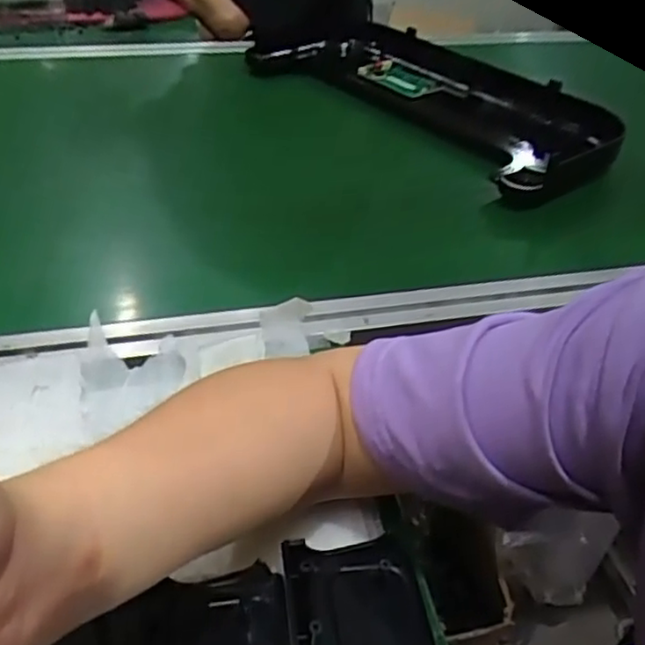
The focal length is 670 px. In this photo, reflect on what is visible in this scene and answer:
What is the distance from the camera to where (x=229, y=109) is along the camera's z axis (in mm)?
890

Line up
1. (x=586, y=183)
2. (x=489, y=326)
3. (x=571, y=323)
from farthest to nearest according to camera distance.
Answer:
1. (x=586, y=183)
2. (x=489, y=326)
3. (x=571, y=323)

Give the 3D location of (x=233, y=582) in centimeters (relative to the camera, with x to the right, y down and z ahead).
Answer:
(-4.4, 12.9, 33.4)

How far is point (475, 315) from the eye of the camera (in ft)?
1.709

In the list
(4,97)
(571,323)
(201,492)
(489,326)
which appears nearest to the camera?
(201,492)

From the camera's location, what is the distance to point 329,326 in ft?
1.642

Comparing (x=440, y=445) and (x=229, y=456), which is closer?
(x=229, y=456)

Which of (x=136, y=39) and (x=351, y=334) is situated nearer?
(x=351, y=334)

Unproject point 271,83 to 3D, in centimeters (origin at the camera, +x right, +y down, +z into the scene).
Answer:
(-6.6, -31.0, 87.1)

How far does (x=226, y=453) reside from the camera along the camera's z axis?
260 millimetres

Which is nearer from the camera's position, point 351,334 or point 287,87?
point 351,334

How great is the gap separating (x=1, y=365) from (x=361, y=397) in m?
0.264

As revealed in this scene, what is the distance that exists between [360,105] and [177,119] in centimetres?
25.0

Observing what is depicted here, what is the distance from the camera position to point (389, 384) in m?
0.316

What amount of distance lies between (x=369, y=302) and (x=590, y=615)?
87.6 cm

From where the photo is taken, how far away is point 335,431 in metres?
0.329

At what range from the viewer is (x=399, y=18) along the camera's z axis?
192.3 centimetres

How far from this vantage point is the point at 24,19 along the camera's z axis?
3.320ft

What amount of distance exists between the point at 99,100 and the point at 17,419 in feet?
1.890

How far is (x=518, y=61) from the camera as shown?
39.55 inches

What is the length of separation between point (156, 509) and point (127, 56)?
2.835ft

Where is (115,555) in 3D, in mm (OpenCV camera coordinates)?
(-61, 69, 197)

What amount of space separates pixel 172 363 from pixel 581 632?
96.9cm
